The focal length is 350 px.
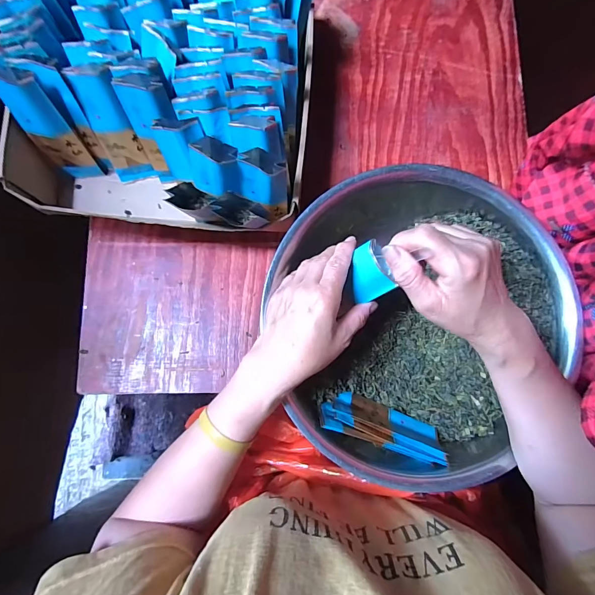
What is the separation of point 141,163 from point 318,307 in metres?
0.321

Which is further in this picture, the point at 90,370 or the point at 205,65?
the point at 90,370

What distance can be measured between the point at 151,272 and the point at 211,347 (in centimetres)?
12.6

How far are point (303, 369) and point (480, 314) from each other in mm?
154

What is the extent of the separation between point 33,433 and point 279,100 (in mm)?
667

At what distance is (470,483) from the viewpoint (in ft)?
1.064

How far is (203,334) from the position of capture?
45.1 centimetres

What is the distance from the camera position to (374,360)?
40.9 centimetres

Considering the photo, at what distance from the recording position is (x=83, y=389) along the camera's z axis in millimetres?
440

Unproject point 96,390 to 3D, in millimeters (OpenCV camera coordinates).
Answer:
(-242, 115, 436)

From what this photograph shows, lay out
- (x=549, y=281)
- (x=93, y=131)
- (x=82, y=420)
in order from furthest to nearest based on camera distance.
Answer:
(x=82, y=420) → (x=93, y=131) → (x=549, y=281)

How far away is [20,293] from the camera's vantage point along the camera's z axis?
0.607 meters

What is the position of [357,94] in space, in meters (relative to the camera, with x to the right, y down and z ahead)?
(0.090, -0.292, 0.512)

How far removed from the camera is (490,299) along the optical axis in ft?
0.874

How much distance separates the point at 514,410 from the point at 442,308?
0.127 metres

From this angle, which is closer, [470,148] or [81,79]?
[81,79]

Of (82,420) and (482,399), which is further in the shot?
(82,420)

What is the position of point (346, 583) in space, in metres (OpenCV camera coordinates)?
(0.034, 0.199, 0.229)

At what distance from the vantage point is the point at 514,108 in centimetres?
50.9

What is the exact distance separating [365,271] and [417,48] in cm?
41.5

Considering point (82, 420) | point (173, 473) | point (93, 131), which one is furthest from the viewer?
point (82, 420)

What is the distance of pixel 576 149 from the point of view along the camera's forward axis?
0.329 meters

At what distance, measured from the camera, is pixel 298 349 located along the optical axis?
30.4 centimetres
